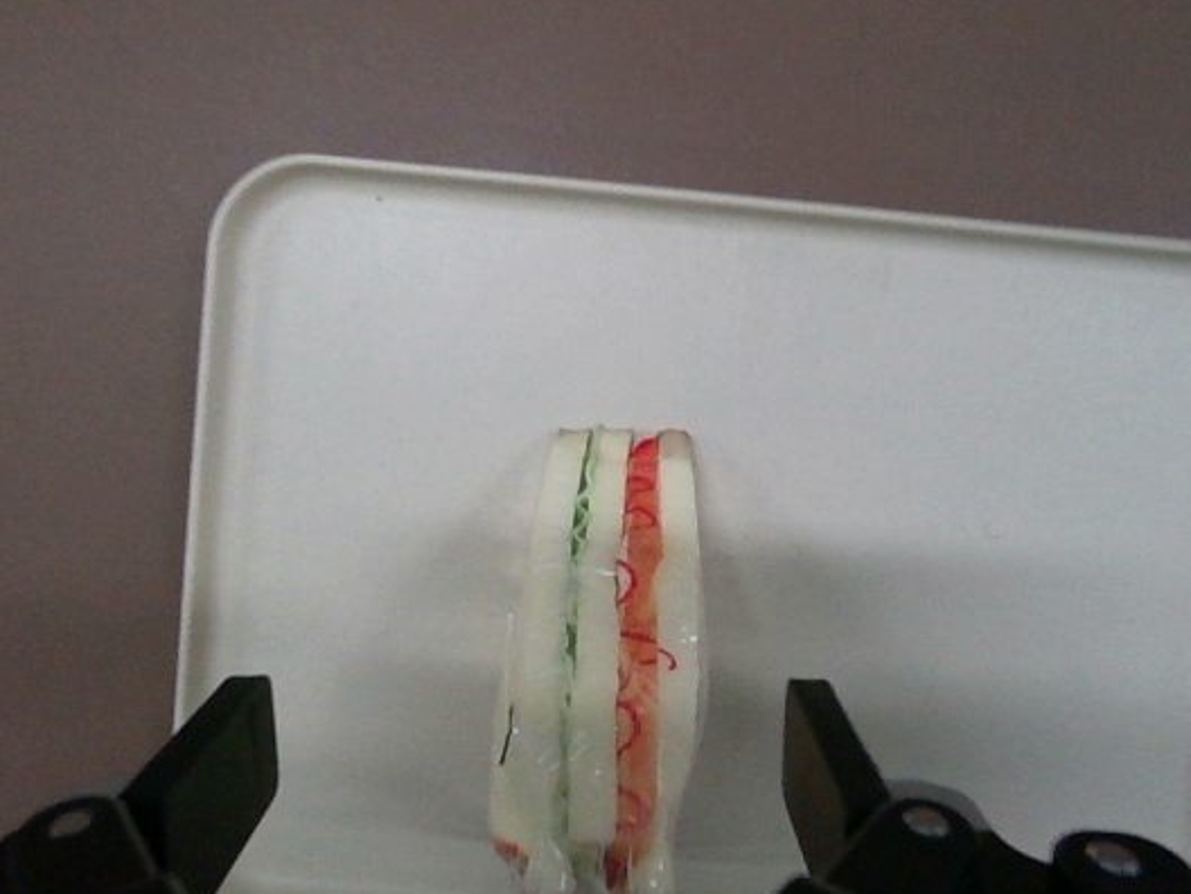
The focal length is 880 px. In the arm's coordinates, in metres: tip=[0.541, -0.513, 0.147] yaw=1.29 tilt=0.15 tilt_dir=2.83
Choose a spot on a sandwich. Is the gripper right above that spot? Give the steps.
Sandwich: pixel (610, 646)
Where the gripper would land: (558, 580)
Gap right in the image ≈ 0.015 m
Gap up in the image ≈ -0.016 m
Image right, in the arm's axes = (cos(yaw), sin(yaw)) = (cos(1.29), sin(1.29)) = (0.277, 0.961)
Image up, in the arm's axes = (-sin(yaw), cos(yaw)) = (-0.961, 0.277)
Move = gap right · image right + gap up · image up = 0.015 · (0.277, 0.961) + (-0.016) · (-0.961, 0.277) = (0.020, 0.010) m
Goal = tip + move = (0.541, -0.513) + (0.020, 0.010) = (0.561, -0.503) m
Distance to move = √(0.020² + 0.010²) = 0.022 m
Lined up (within 0.02 m)? 0.022 ≥ 0.02, so no
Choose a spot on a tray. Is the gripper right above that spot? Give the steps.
Tray: pixel (1004, 425)
Where the gripper would land: (558, 580)
Gap right in the image ≈ 0.157 m
Gap up in the image ≈ 0.042 m
Image right, in the arm's axes = (cos(yaw), sin(yaw)) = (cos(1.29), sin(1.29)) = (0.277, 0.961)
Image up, in the arm's axes = (-sin(yaw), cos(yaw)) = (-0.961, 0.277)
Move = gap right · image right + gap up · image up = 0.157 · (0.277, 0.961) + 0.042 · (-0.961, 0.277) = (0.003, 0.163) m
Goal = tip + move = (0.541, -0.513) + (0.003, 0.163) = (0.544, -0.350) m
Distance to move = √(0.003² + 0.163²) = 0.163 m
Lined up (within 0.02 m)? 0.163 ≥ 0.02, so no
